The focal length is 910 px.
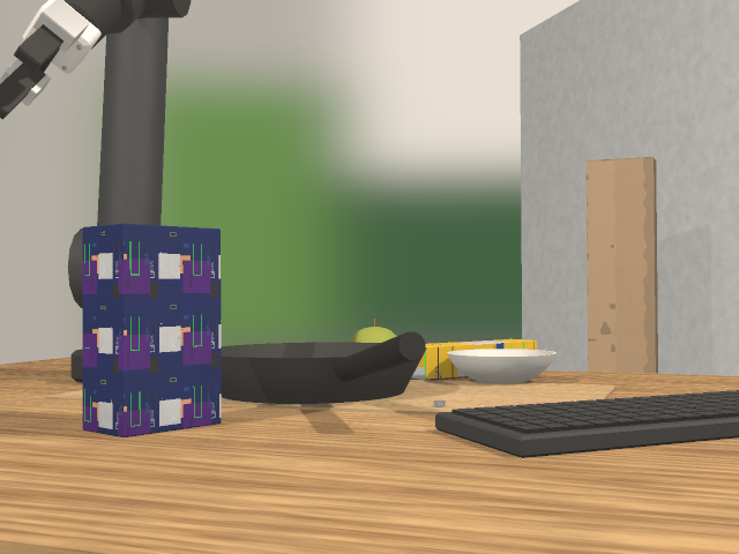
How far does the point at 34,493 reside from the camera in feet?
1.657

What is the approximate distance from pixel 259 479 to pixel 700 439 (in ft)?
1.041

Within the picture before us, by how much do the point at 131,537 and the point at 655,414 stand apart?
40.0 cm

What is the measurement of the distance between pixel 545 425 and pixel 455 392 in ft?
1.052

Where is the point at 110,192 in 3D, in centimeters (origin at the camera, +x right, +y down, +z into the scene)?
(-31.2, -10.2, 110.9)

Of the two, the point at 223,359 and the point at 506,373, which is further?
the point at 506,373

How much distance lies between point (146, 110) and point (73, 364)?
12.60 inches

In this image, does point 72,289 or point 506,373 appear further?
point 72,289

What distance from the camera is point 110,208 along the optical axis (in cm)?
110.5

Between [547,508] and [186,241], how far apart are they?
393 mm

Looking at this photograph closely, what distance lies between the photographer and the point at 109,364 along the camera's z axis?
0.702 meters

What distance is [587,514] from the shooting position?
17.26 inches

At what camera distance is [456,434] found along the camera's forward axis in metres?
0.669

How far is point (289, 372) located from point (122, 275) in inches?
8.19

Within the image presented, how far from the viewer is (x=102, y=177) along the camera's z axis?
112.2cm

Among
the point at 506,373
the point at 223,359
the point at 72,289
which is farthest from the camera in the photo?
the point at 72,289

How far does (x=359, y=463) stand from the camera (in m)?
0.576

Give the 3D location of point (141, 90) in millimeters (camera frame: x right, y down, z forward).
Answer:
(-280, -229, 1128)

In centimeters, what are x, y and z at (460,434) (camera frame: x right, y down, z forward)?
(6.7, 11.6, 66.4)

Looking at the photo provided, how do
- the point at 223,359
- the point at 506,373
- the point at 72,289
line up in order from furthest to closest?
the point at 72,289, the point at 506,373, the point at 223,359

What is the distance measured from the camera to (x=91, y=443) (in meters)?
0.664

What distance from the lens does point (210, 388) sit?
2.448ft
